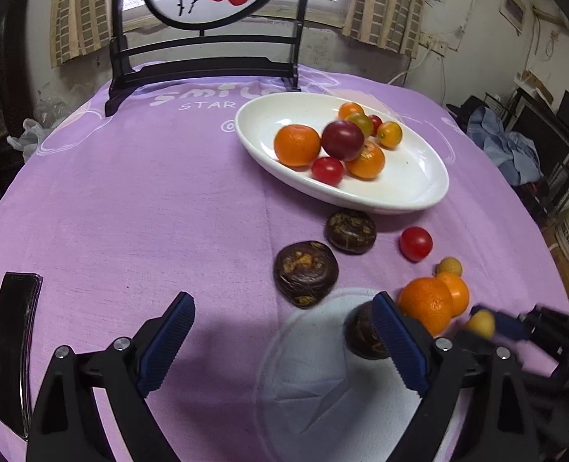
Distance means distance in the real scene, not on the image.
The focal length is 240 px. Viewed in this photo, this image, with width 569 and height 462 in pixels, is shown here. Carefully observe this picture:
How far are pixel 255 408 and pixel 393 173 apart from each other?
0.272 meters

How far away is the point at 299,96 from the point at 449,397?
368 mm

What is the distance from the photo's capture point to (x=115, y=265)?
152 mm

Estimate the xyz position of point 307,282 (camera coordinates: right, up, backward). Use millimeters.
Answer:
(15, -32, -146)

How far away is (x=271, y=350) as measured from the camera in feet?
0.447

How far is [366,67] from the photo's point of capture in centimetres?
87.8

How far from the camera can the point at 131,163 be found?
22.3 centimetres

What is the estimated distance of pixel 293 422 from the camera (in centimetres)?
10.8

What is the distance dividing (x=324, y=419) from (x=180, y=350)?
0.100 m

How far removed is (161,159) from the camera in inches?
9.05

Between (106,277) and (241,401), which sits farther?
(106,277)

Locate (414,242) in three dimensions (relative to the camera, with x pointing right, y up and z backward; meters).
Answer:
(0.110, -0.009, -0.180)

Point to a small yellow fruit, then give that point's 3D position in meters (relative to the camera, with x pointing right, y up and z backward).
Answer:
(449, 267), at (0.143, -0.031, -0.168)

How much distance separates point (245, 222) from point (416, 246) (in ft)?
0.477

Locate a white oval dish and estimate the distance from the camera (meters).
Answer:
(422, 186), 0.242 meters

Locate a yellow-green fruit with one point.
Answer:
[480,323]

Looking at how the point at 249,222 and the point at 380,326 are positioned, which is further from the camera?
the point at 249,222

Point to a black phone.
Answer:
(13, 348)

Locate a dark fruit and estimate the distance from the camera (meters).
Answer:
(364,336), 0.129 meters

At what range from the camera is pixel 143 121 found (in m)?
0.279

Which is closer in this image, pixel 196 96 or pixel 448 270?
pixel 448 270

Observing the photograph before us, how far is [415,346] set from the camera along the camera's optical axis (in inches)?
2.70

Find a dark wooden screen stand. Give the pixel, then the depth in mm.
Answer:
(205, 70), 352 mm
